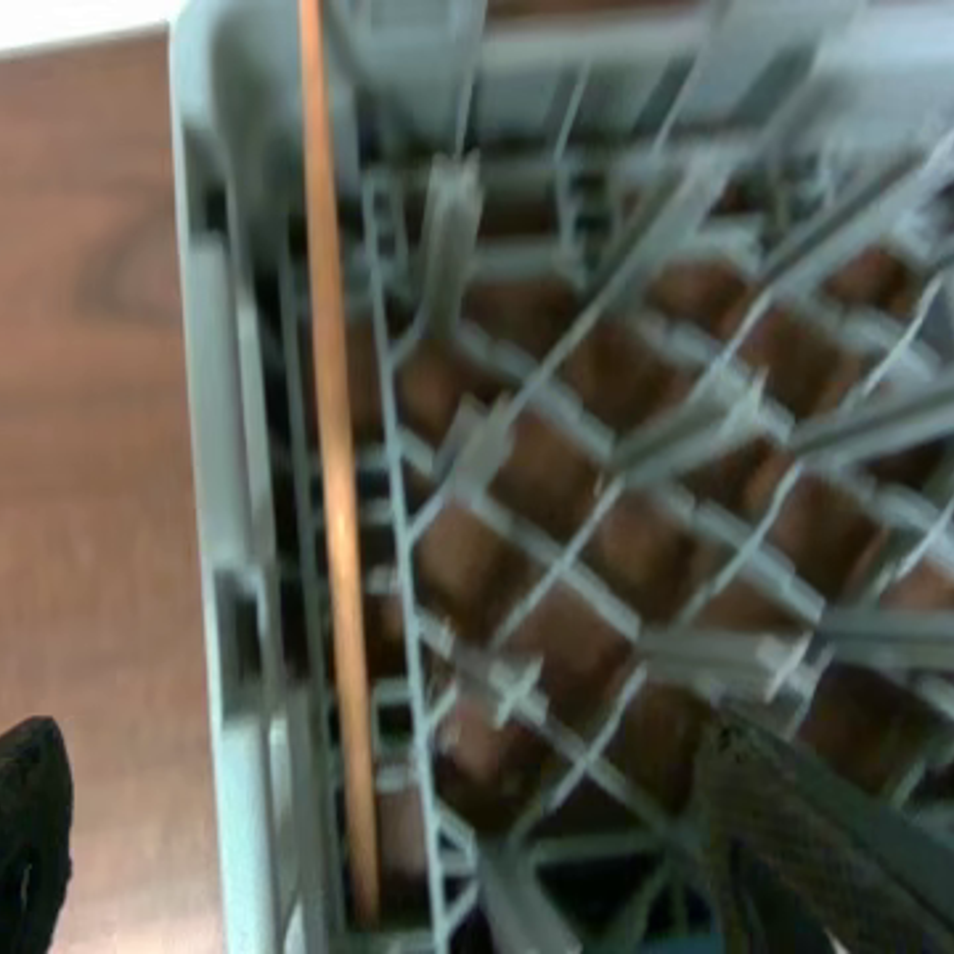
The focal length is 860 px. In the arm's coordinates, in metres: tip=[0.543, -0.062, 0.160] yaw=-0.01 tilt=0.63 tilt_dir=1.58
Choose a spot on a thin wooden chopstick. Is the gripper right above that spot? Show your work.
Thin wooden chopstick: at (314, 75)
Going straight down, the gripper lands at: (372, 706)
Gap right in the image: about -0.013 m
Gap up in the image: about 0.142 m
Image right, in the arm's axes = (cos(yaw), sin(yaw)) = (cos(-0.01), sin(-0.01)) = (1.000, -0.010)
Image up, in the arm's axes = (-sin(yaw), cos(yaw)) = (0.010, 1.000)
Move = gap right * image right + gap up * image up = -0.013 * (1.000, -0.010) + 0.142 * (0.010, 1.000) = (-0.012, 0.142) m
New position = tip + move = (0.543, -0.062) + (-0.012, 0.142) = (0.531, 0.080) m
Length of the move = sqrt((-0.012)^2 + 0.142^2) = 0.143 m
Lined up (within 0.02 m)? 0.143 >= 0.02, so no
